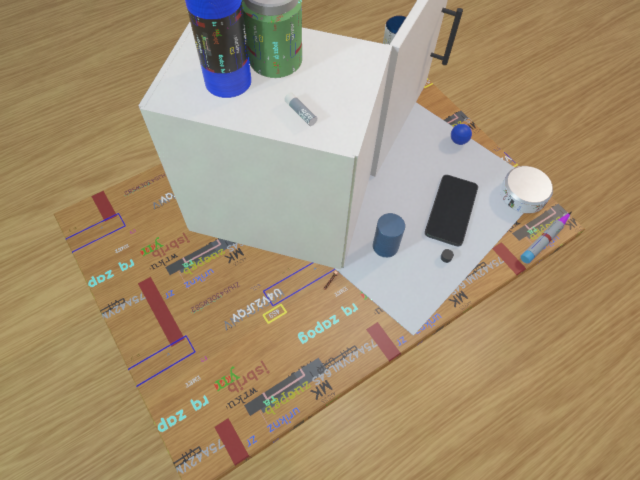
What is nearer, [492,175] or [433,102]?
[492,175]

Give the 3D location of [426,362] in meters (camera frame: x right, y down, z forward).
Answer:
(0.327, 0.376, 1.583)

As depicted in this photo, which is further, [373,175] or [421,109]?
[421,109]

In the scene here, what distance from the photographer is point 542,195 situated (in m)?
0.904

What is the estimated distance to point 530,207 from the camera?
905 millimetres

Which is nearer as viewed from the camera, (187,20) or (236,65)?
(236,65)

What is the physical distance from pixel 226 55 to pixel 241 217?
0.277m

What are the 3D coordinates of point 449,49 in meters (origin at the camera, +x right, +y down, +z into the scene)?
(0.238, -0.349, 0.947)

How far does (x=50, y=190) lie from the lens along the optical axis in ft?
6.135

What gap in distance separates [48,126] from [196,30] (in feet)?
5.674

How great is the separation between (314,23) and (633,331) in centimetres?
177.6

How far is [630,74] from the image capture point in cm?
221.6

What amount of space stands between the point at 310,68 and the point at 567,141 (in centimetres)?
167.6

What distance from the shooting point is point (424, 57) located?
92.7 cm

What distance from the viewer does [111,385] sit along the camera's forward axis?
1.532 m

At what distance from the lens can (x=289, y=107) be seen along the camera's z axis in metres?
0.644

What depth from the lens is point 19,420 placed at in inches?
58.24
